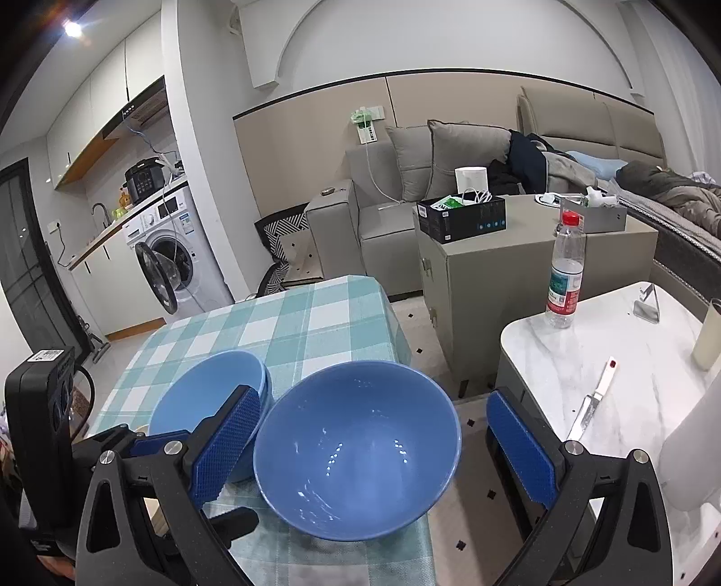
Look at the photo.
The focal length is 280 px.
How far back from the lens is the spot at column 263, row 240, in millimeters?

1787 millimeters

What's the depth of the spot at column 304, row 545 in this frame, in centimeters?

18.8 centimeters

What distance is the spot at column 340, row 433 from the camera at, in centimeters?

26.4 centimeters

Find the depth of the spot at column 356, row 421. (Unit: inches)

10.7 inches

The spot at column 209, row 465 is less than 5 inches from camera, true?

yes

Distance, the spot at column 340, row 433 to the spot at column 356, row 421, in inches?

0.9 inches

